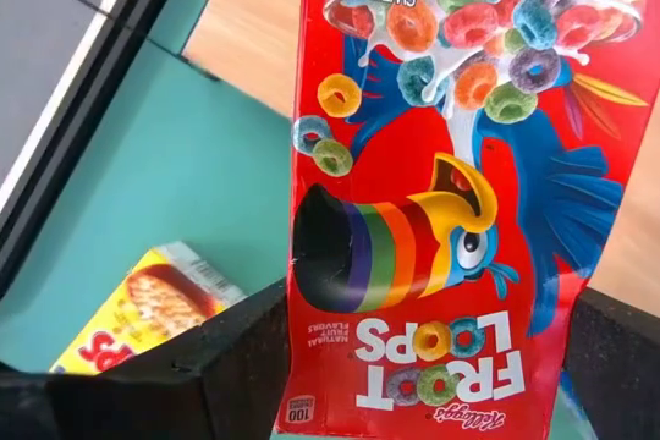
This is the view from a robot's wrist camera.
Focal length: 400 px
Query: Does the left half of the photo contain more or less of the black frame bar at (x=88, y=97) than the right half?
Result: more
Query: From the camera's view, to sweep the black frame bar away from the gripper, do you sweep to the left?
Result: yes
Query: A crop window starts centred on the image; to bring it closer to the red cereal box at (x=474, y=102), should it slide right or left?
Result: right
Query: Turn this picture through a full turn: is the yellow cereal box at (x=172, y=292) then on the left or right of it?
Result: left
Query: Of the two upright gridlines in a rule-of-thirds overlay, which one, right or left, is closer to the yellow cereal box at (x=172, y=292)?
Result: left
